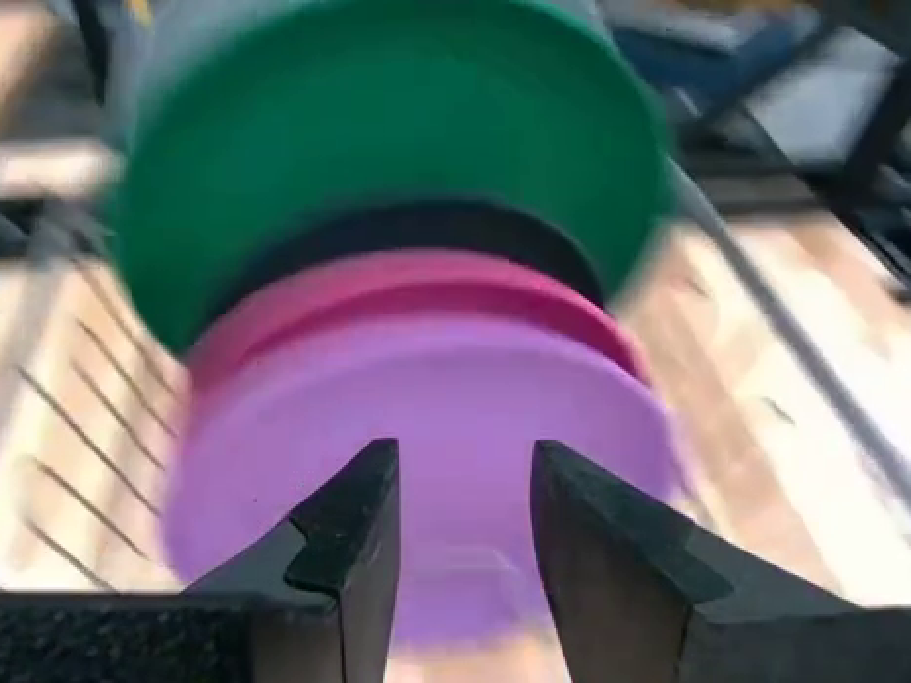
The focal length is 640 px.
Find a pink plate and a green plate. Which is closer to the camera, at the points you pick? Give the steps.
Pink plate: pixel (468, 383), depth ≈ 18.4 cm
Green plate: pixel (368, 101), depth ≈ 22.5 cm
Depths: 18.4 < 22.5
Closer to the camera: pink plate
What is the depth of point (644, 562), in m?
0.064
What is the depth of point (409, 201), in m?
0.234
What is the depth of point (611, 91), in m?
0.236
